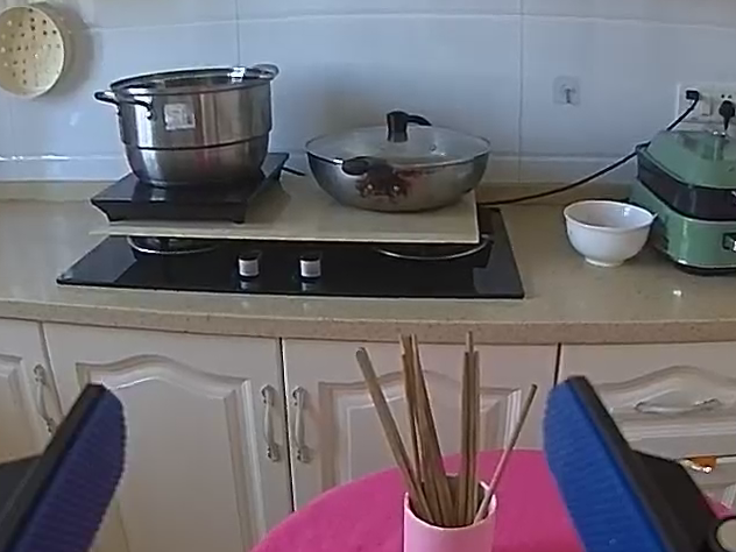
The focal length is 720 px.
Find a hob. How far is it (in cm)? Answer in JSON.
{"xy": [290, 263], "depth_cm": 117.2}
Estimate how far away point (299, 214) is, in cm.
120.1
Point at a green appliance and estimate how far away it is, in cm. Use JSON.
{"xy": [715, 203], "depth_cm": 100.4}
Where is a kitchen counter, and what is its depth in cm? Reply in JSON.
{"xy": [674, 298], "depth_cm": 99.8}
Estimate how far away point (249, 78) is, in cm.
124.5
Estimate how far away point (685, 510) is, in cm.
8.2
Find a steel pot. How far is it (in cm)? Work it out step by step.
Location: (192, 121)
Endpoints: (120, 133), (271, 129)
Span in pixels = sqrt((271 - 120)**2 + (133 - 129)**2) = 151 px
Real span ~ 26.1 cm
Distance from the camera = focal length * real span / span in pixels = 720 * 26.1 / 151 = 124.5 cm
